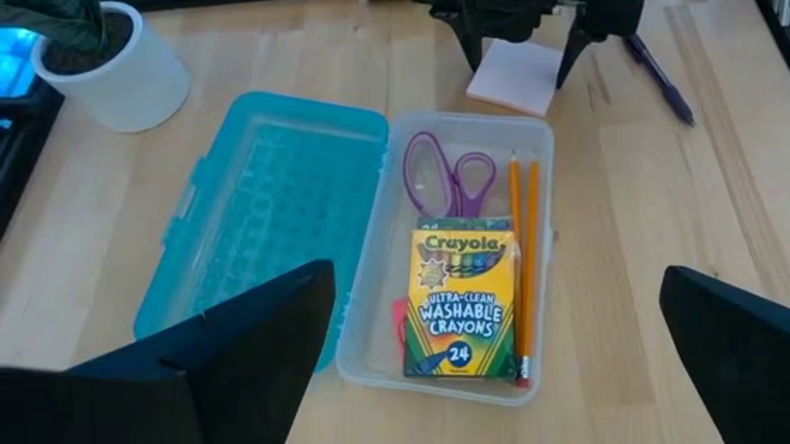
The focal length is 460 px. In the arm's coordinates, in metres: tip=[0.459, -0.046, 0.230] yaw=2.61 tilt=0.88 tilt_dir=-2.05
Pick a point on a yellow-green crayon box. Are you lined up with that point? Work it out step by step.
Yellow-green crayon box: pixel (460, 342)
Going straight down, the gripper lands at: (495, 402)
Offset right in the image: about -0.020 m
Offset up in the image: about 0.034 m
Image right, in the arm's axes = (cos(yaw), sin(yaw)) = (cos(2.61), sin(2.61)) = (-0.862, 0.507)
Image up, in the arm's axes = (-sin(yaw), cos(yaw)) = (-0.507, -0.862)
Move = offset right * image right + offset up * image up = -0.020 * (-0.862, 0.507) + 0.034 * (-0.507, -0.862) = (0.000, -0.039) m
Target = tip + move = (0.459, -0.046) + (0.000, -0.039) = (0.459, -0.085) m
Length of the move = sqrt(0.000^2 + (-0.039)^2) = 0.039 m
Lined up (within 0.02 m)? 0.039 >= 0.02, so no
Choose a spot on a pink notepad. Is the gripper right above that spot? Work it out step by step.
Pink notepad: pixel (514, 81)
Going straight down, the gripper lands at: (495, 402)
Offset right in the image: about 0.030 m
Offset up in the image: about 0.280 m
Image right, in the arm's axes = (cos(yaw), sin(yaw)) = (cos(2.61), sin(2.61)) = (-0.862, 0.507)
Image up, in the arm's axes = (-sin(yaw), cos(yaw)) = (-0.507, -0.862)
Move = offset right * image right + offset up * image up = 0.030 * (-0.862, 0.507) + 0.280 * (-0.507, -0.862) = (-0.168, -0.226) m
Target = tip + move = (0.459, -0.046) + (-0.168, -0.226) = (0.291, -0.272) m
Length of the move = sqrt((-0.168)^2 + (-0.226)^2) = 0.282 m
Lined up (within 0.02 m)? 0.282 >= 0.02, so no
